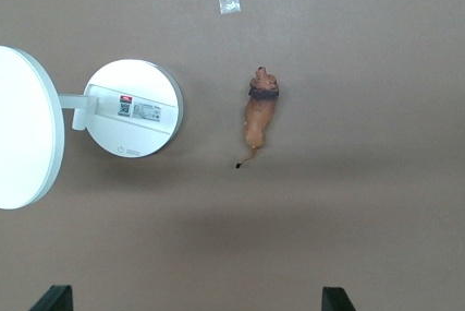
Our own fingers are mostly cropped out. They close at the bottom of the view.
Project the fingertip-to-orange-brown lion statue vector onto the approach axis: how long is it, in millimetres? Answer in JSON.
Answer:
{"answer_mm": 318}
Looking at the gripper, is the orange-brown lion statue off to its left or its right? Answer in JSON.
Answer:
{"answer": "right"}
